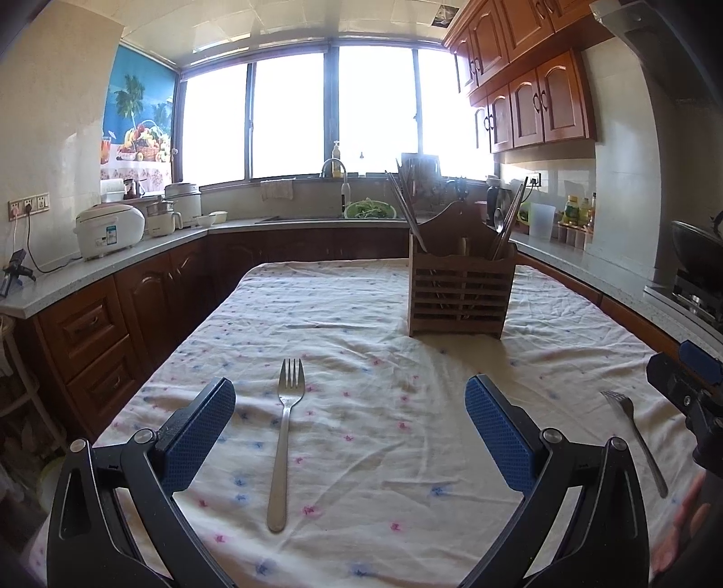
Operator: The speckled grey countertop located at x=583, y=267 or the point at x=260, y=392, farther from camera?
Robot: the speckled grey countertop located at x=583, y=267
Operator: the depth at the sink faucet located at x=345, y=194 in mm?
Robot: around 1691 millimeters
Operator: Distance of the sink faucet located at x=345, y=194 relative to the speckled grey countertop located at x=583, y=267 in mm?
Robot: around 1425 millimeters
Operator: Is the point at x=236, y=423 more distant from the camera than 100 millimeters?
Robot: yep
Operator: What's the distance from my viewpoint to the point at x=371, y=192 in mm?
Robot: around 1796 millimeters
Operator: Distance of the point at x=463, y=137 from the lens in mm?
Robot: around 1782 millimeters
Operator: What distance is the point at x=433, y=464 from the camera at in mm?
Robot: around 183 millimeters
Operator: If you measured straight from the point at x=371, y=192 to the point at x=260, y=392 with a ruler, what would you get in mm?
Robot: around 1745 millimeters
